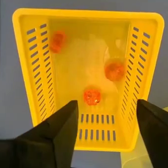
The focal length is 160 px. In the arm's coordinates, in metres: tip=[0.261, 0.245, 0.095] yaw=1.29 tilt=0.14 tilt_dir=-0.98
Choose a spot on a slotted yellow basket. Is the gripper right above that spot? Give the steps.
Slotted yellow basket: pixel (88, 73)
Spot straight below the gripper: (108, 63)
Offset right in the image ≈ -0.024 m
Offset up in the image ≈ -0.014 m
Image right, in the arm's axes = (cos(yaw), sin(yaw)) = (cos(1.29), sin(1.29)) = (0.277, 0.961)
Image up, in the arm's axes = (-sin(yaw), cos(yaw)) = (-0.961, 0.277)
Move = offset right · image right + offset up · image up = -0.024 · (0.277, 0.961) + (-0.014) · (-0.961, 0.277) = (0.007, -0.027) m
Target = tip + move = (0.261, 0.245) + (0.007, -0.027) = (0.268, 0.218) m
Length of the move = √(0.007² + (-0.027)²) = 0.028 m
Lined up (within 0.02 m)? 0.028 ≥ 0.02, so no
